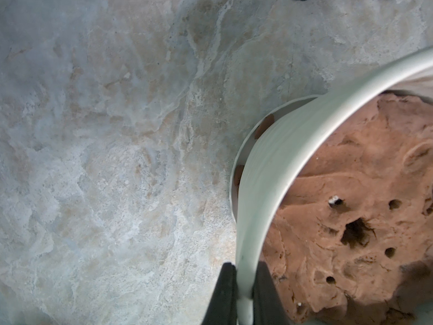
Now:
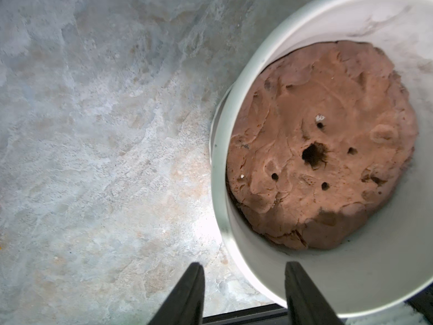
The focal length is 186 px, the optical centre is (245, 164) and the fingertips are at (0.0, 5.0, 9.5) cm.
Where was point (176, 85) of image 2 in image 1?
[185, 182]
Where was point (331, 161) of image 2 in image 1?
[378, 226]
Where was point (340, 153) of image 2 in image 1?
[382, 214]
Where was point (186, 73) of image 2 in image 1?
[190, 166]
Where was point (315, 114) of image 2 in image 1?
[326, 201]
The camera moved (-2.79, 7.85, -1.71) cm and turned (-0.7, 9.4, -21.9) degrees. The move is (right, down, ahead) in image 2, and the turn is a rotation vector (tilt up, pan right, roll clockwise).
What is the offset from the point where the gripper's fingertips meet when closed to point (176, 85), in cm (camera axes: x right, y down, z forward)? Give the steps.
Match in image 1: (185, 182)
Lens distortion: small, but non-square pixels can throw off triangulation
Depth: about 24.6 cm
Right of the camera: about -9.1 cm
Down from the camera: about -9.8 cm
Offset = (right, down, depth) - fingertips = (-9.1, -9.8, 24.6) - (0.0, 5.0, 9.5) = (-9.1, -14.8, 15.1) cm
Between the fingers? no
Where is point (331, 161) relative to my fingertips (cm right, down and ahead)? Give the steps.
Match in image 1: (378, 226)
Lens distortion: small
With the camera's turn undone = (378, 226) rotated by (0.7, -9.4, 21.9) degrees = (308, 254)
Shift in y = 254 - 161 = 93 px
Pixels from centre = 254 - 164 = 90 px
Depth = (focal length * move down - pixels from centre * move ahead) / shift = (186 * 7.85 - 90 * (-1.71)) / 93 = (1460.1 - (-153.9)) / 93 = 1614 / 93 = 17.4 cm
Right of the camera = (x - centre x) * depth / focal length = (331 - 245) * 17.4 / 186 = 8.0 cm
Down from the camera = (y - centre y) * depth / focal length = (161 - 164) * 17.4 / 186 = -0.3 cm
Offset = (right, down, depth) - fingertips = (8.0, -0.3, 17.4) - (0.0, 5.0, 9.5) = (8.0, -5.3, 7.9) cm
Between the fingers? no
